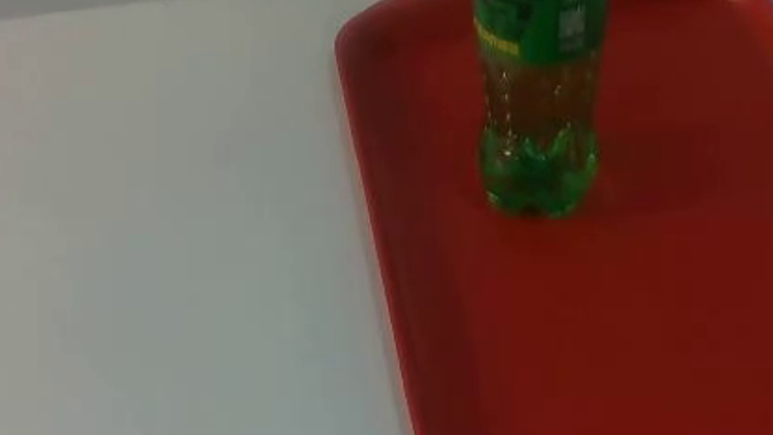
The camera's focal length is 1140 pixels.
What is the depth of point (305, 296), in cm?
54.9
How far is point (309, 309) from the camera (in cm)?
54.4
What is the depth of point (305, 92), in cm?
65.5
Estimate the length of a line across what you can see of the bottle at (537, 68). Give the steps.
Actual span ≈ 5.2 cm
Edges: (482, 68), (597, 68)
Span in pixels = 597 - 482 = 115 px
